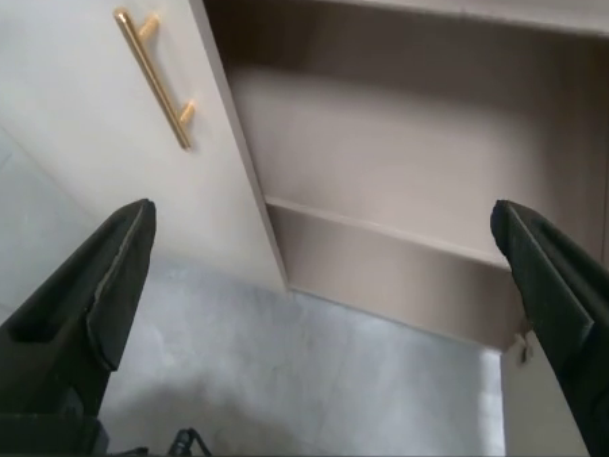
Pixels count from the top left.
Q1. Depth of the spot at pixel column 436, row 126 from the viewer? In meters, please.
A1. 0.601 meters.

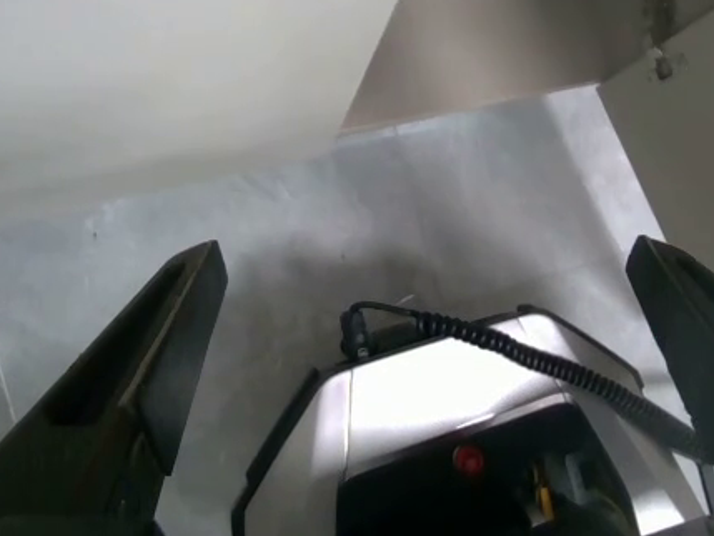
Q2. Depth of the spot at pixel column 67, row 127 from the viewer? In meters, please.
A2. 0.368 meters.

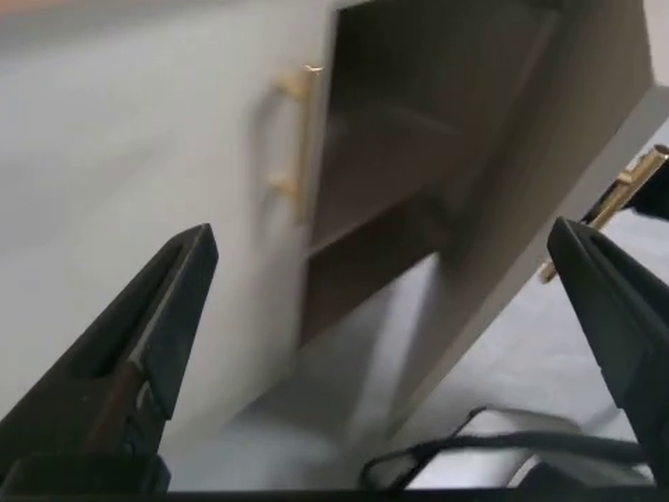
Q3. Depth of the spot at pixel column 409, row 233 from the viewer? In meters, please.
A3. 0.913 meters.

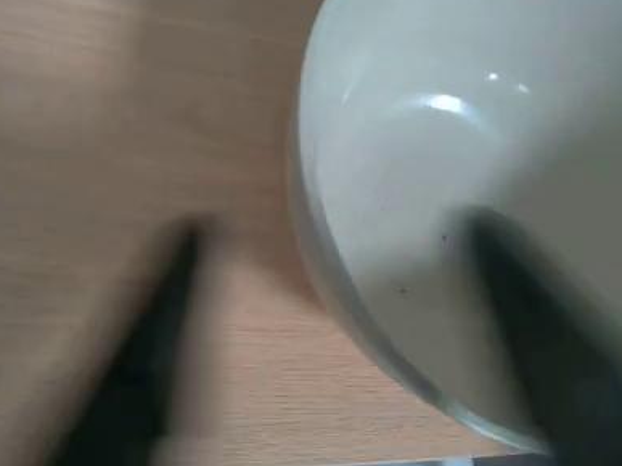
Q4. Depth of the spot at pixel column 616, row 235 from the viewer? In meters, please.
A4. 0.185 meters.

